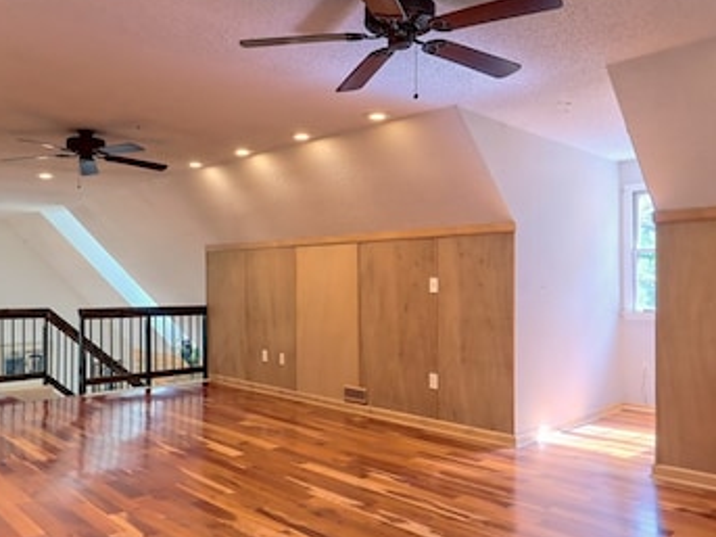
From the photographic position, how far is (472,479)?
407 centimetres

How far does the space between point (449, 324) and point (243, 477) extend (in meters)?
2.23

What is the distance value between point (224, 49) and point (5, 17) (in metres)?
1.02

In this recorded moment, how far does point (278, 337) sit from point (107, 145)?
112 inches

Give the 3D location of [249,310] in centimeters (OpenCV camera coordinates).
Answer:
(-132, 51, 744)

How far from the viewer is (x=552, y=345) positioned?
5.34 meters

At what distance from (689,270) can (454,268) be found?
1.83 meters

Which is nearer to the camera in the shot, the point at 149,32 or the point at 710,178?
the point at 149,32

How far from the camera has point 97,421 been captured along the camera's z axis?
555 centimetres

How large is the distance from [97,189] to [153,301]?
2.91 metres

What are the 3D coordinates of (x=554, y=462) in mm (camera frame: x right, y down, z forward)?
(1387, 1385, 4458)

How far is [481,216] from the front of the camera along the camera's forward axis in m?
5.12

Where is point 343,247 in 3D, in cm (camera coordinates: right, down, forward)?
(-16, -21, 632)

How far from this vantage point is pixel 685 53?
3.30 metres

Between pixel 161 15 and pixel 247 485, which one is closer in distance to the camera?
pixel 161 15

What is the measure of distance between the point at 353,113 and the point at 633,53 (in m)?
1.91

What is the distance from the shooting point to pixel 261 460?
14.4 ft

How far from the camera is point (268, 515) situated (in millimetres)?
3369

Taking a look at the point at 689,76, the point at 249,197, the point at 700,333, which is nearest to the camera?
the point at 689,76

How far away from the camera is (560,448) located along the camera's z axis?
4.85 metres

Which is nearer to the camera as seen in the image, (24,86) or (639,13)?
(639,13)

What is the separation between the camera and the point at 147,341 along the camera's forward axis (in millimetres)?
7065

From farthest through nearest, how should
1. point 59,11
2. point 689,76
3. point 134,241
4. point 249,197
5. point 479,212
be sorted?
point 134,241 > point 249,197 > point 479,212 > point 689,76 > point 59,11
